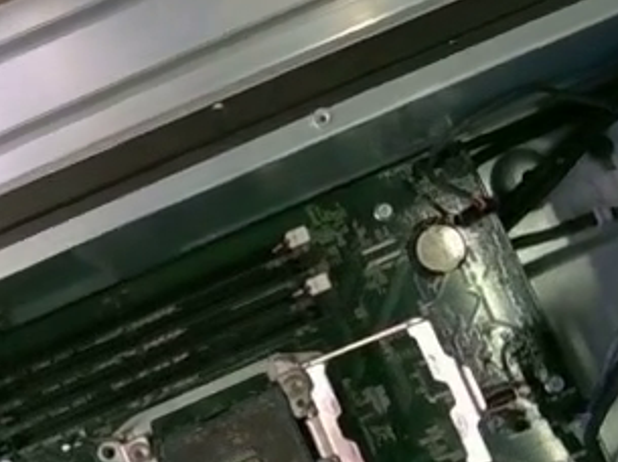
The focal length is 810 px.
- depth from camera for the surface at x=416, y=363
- 13.4 inches
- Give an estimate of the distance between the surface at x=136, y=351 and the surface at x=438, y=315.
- 5.0 inches
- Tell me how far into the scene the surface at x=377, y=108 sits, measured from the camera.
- 7.8 inches
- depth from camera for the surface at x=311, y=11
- 15.1 inches
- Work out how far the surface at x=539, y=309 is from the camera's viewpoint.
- 13.8 inches
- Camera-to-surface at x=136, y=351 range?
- 12.9 inches
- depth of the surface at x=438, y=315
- 13.6 inches
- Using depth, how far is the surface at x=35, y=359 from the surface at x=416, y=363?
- 6.3 inches
